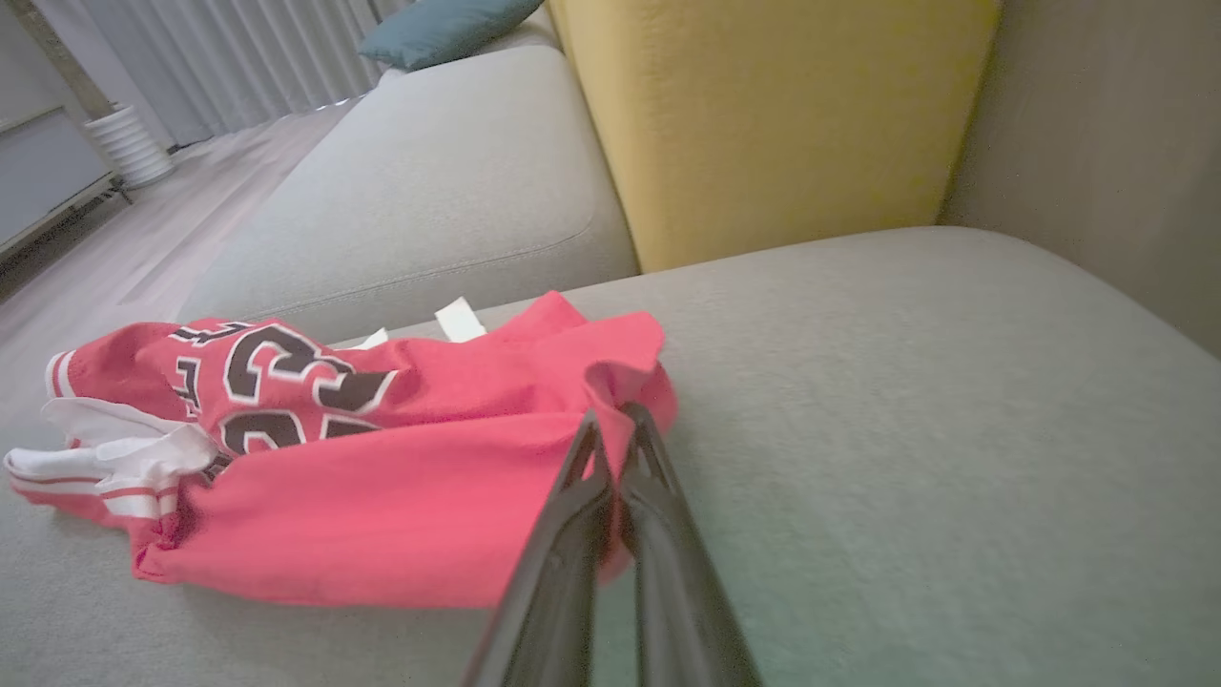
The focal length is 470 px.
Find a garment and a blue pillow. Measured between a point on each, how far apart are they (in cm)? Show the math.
Garment: pixel (464, 402), depth ≈ 19.4 cm
Blue pillow: pixel (439, 30), depth ≈ 125.7 cm
Offset across the image ≈ 105.2 cm
Depth offset = 125.7 − 19.4 = 106.3 cm
Total distance = √(offset across the image² + depth offset²) = √(105.2² + 106.3²) = 149.6 cm
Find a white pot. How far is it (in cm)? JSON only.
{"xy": [120, 135], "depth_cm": 232.6}
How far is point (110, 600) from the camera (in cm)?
22.1
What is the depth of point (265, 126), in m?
2.977
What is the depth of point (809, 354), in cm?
26.4
